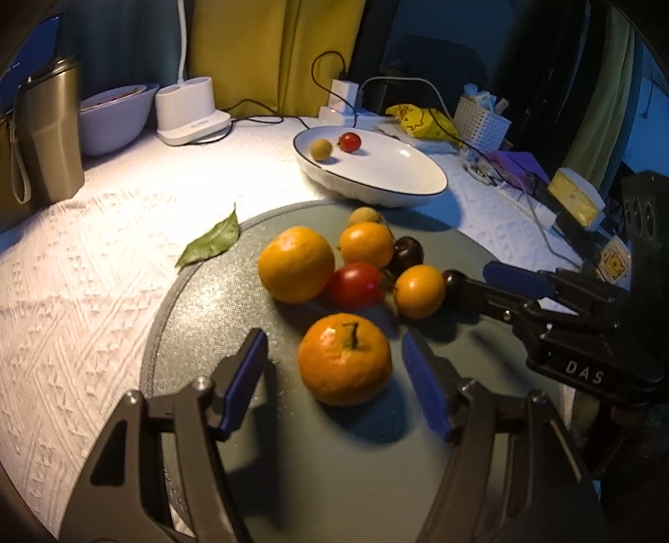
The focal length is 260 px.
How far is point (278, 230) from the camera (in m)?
0.191
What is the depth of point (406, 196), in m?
0.209
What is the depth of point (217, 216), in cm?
19.0
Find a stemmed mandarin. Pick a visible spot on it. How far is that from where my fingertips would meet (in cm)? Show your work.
Where the fingertips would meet: pixel (332, 336), depth ≈ 13.1 cm
Stemmed mandarin: pixel (344, 359), depth ≈ 10.0 cm
Forward = object depth - fingertip depth = 10.0 - 13.1 = -3.1 cm
Right of the fingertips ≈ 0.5 cm
Down from the fingertips ≈ 0.2 cm
Distance = √(forward² + right² + down²) = √((-3.1)² + 0.5² + 0.2²) = 3.1 cm
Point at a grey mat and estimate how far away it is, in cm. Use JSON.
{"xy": [201, 309], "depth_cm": 13.5}
